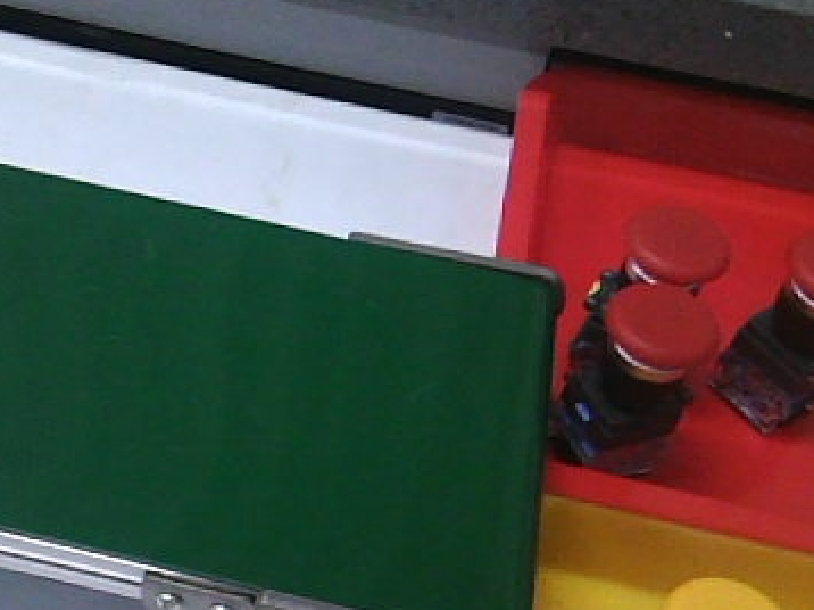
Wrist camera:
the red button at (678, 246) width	0.036 m
